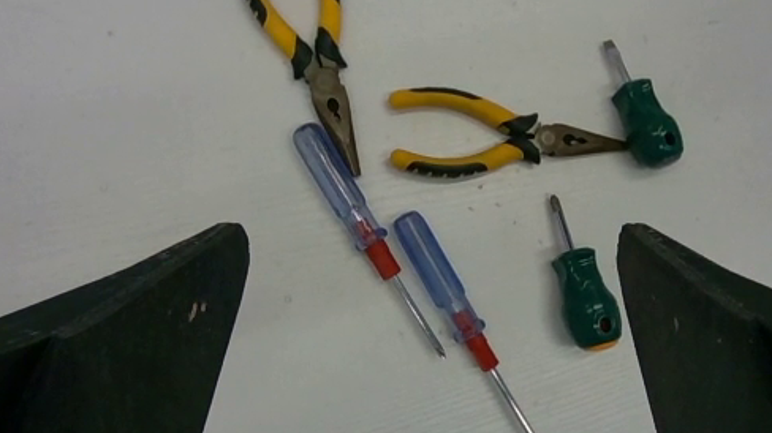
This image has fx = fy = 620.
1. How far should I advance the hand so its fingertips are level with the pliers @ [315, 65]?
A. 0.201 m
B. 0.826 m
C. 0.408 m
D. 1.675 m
A
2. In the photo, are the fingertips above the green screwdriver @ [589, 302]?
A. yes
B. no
A
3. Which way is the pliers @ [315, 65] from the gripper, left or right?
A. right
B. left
B
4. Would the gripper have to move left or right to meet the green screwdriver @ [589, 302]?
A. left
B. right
B
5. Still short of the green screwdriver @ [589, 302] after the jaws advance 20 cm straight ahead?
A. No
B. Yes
A
